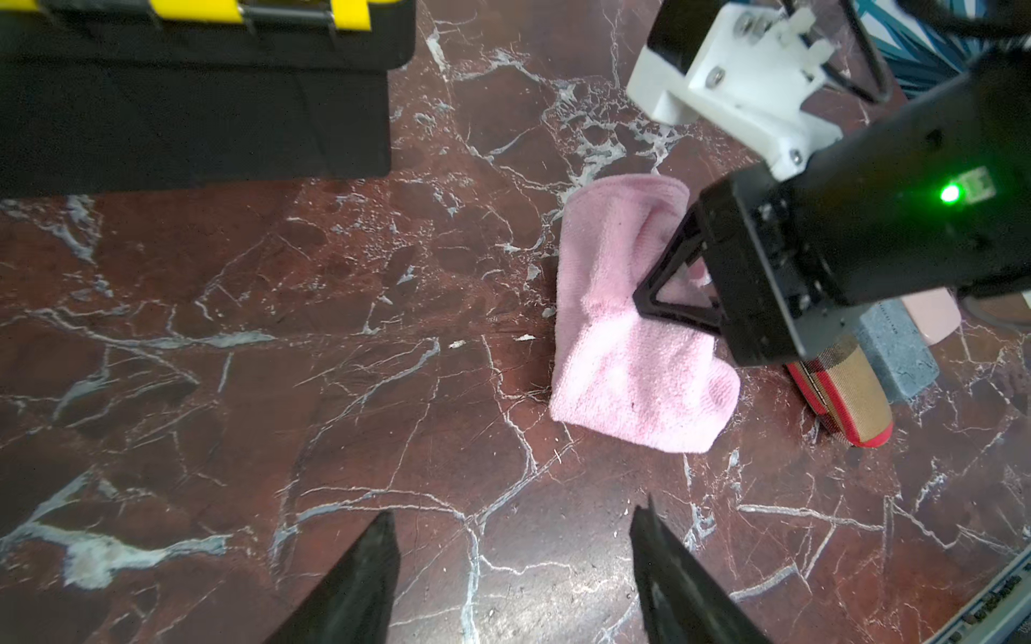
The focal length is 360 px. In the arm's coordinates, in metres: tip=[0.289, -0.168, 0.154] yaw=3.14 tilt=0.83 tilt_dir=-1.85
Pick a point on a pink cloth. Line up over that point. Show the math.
Pink cloth: pixel (642, 385)
Spot straight below the gripper: (450, 481)
Offset right in the image ≈ 0.114 m
Offset up in the image ≈ 0.053 m
Image right, in the arm's axes = (cos(yaw), sin(yaw)) = (cos(3.14), sin(3.14)) = (-1.000, 0.002)
Image up, in the arm's axes = (-sin(yaw), cos(yaw)) = (-0.002, -1.000)
Move = offset right * image right + offset up * image up = 0.114 * (-1.000, 0.002) + 0.053 * (-0.002, -1.000) = (-0.114, -0.053) m
Goal = tip + move = (0.289, -0.168) + (-0.114, -0.053) = (0.175, -0.221) m
Distance to move = sqrt((-0.114)^2 + (-0.053)^2) = 0.126 m
Lined up to begin with (within 0.02 m)? 0.126 >= 0.02, so no
